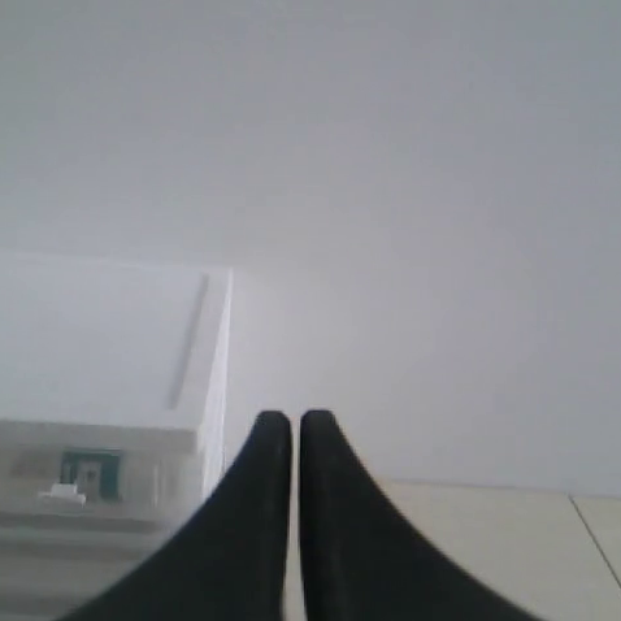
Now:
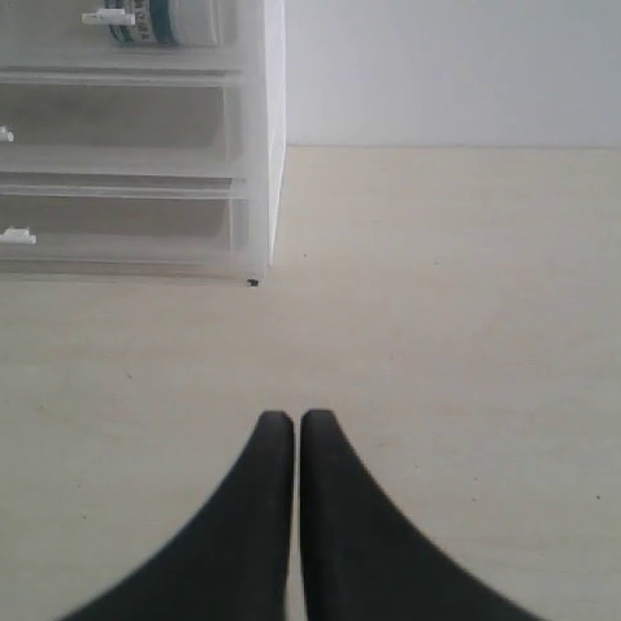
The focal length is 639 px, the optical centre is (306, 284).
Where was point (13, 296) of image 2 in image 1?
out of view
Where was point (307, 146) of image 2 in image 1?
hidden
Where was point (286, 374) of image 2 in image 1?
out of view
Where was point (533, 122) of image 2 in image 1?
[454, 469]
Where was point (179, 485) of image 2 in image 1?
out of view
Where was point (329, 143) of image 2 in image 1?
hidden
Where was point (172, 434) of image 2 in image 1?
out of view
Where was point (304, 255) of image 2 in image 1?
out of view
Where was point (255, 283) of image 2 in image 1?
out of view
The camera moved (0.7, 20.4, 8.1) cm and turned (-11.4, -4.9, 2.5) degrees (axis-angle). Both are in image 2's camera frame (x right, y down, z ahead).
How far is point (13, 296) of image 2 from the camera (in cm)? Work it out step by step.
Match in image 1: out of view, so can't triangulate
Depth by eye ≈ 44.0 cm
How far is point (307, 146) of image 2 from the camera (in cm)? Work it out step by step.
Match in image 1: hidden, so can't triangulate
Depth by eye ≈ 63.8 cm
